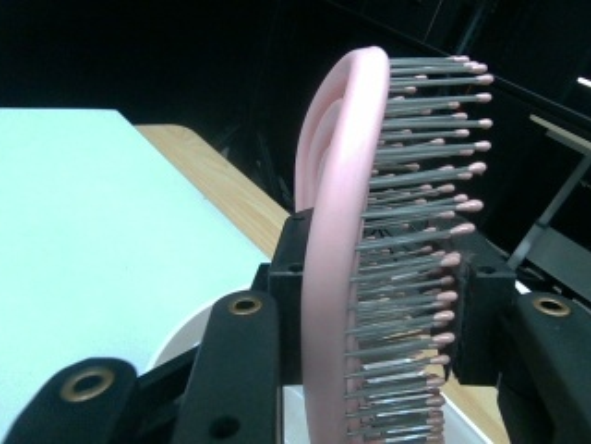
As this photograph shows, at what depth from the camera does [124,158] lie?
0.428 metres

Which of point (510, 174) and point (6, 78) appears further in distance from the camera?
point (510, 174)

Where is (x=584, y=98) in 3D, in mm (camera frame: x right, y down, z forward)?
(925, -394, 1194)

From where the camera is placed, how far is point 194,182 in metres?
0.458

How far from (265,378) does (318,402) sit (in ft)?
0.076

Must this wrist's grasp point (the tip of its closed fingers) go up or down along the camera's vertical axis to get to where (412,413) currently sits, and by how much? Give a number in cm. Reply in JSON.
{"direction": "down", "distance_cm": 3.4}

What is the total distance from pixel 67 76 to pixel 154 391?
4.046ft

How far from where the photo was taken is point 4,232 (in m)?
0.300

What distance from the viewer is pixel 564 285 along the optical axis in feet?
4.625

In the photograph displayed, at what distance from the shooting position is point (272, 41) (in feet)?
4.290

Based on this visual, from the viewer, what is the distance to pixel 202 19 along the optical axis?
48.48 inches

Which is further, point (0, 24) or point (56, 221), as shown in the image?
point (0, 24)

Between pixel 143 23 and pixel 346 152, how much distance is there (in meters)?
1.253

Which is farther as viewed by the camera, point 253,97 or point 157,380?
point 253,97

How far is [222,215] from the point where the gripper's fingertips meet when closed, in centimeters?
30.2

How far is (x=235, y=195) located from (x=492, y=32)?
5.669 ft

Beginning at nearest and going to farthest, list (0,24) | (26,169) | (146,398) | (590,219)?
1. (146,398)
2. (26,169)
3. (0,24)
4. (590,219)

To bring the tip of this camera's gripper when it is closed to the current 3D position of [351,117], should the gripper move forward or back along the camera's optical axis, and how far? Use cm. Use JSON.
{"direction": "back", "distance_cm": 3.5}

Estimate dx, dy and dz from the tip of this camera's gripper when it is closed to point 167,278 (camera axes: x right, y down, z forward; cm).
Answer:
(-11.4, 3.5, 19.7)

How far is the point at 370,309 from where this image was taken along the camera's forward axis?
0.080m

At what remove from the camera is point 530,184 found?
4.601ft

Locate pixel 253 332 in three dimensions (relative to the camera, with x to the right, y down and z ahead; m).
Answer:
(-0.006, 0.018, 0.066)

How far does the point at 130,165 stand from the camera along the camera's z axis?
0.418m

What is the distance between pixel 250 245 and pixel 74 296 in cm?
14.5

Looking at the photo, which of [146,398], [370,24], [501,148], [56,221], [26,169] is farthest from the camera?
[501,148]

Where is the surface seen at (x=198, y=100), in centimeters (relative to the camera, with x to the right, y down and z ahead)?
(-32.4, -41.0, 139.6)

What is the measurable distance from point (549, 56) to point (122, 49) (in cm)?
137.3
